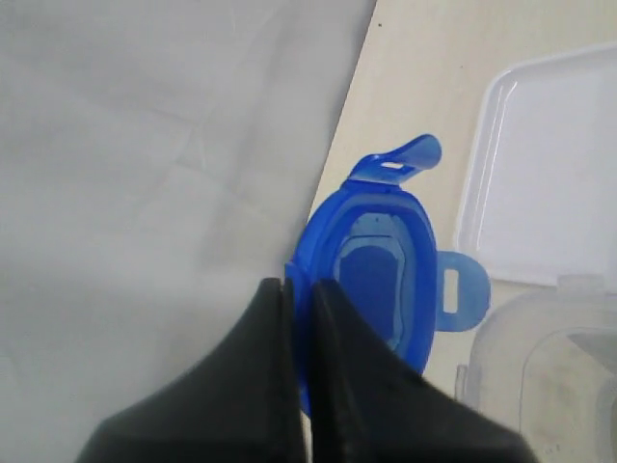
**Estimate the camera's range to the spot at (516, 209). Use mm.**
It's 380 mm away.

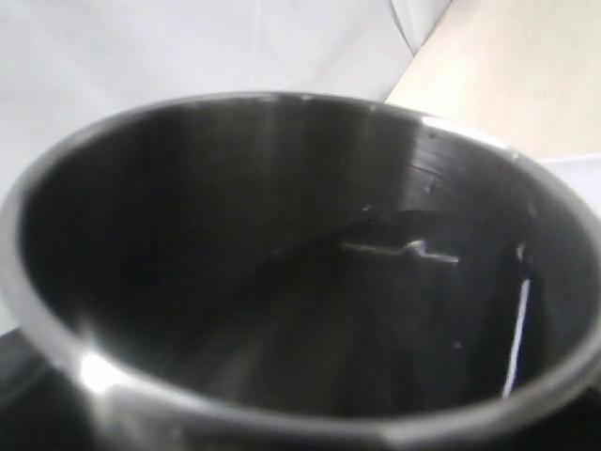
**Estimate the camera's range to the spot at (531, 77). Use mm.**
It's 532 mm away.

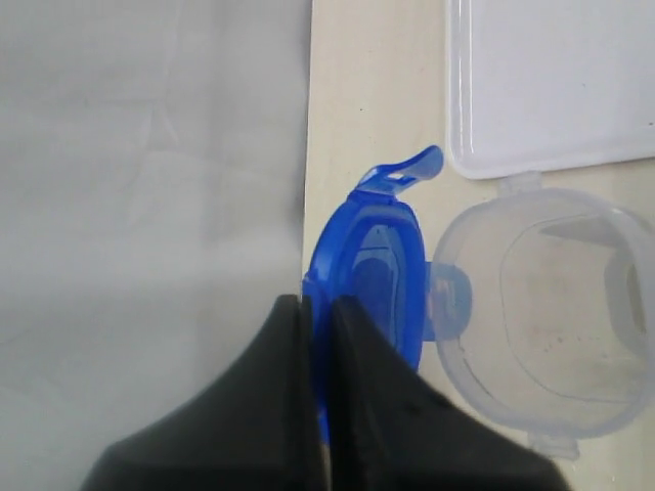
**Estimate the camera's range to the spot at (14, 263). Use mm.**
It's 412 mm away.

